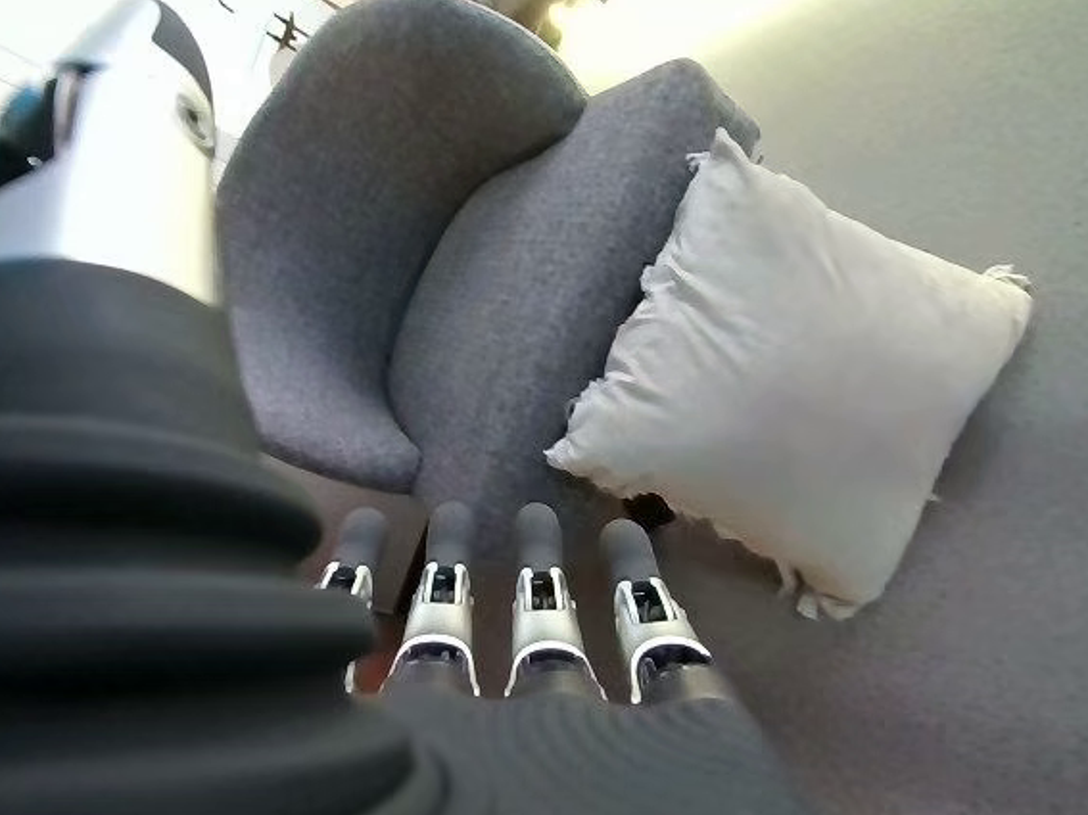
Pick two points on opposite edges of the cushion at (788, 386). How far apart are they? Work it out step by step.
Physical size ≈ 31.9 cm
Edges: (716, 525), (869, 231)
Size in the image = √((869 − 716)² + (525 − 231)²) = 331 px
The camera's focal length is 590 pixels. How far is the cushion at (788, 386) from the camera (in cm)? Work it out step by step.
Distance = focal length × physical size ÷ size in the image = 590 × 31.9 ÷ 331 = 56.9 cm
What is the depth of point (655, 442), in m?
0.593
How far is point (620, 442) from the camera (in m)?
0.605
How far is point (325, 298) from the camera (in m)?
1.107
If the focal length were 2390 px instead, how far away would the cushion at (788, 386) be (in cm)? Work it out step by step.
Distance = focal length × physical size ÷ size in the image = 2390 × 31.9 ÷ 331 = 230.3 cm
